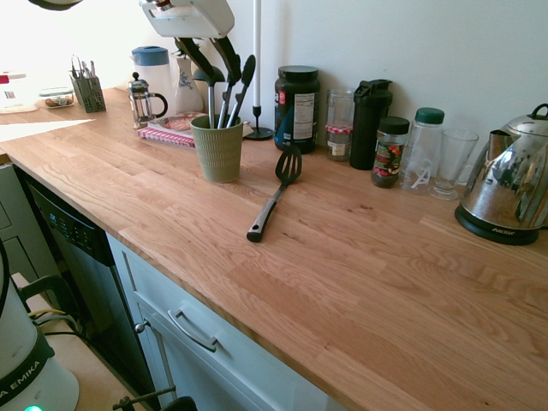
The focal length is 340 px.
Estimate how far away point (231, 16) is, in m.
0.52
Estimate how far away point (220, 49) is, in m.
0.58
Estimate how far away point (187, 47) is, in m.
0.64
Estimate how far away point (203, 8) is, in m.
0.49
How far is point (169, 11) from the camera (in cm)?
56.4
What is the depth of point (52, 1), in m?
0.46
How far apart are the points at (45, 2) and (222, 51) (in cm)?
25.3
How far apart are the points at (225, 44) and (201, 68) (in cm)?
10.7
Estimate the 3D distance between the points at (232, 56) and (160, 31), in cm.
15.0
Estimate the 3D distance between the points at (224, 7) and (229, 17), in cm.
1.6
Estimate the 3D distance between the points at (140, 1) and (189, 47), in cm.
10.4
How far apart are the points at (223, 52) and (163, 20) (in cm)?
12.0
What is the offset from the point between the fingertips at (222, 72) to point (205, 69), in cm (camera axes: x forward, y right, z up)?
1.3, -3.5, 1.0
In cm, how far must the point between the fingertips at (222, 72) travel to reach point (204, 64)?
4.1
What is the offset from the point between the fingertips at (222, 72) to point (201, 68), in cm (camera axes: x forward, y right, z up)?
1.0, -4.2, 1.2
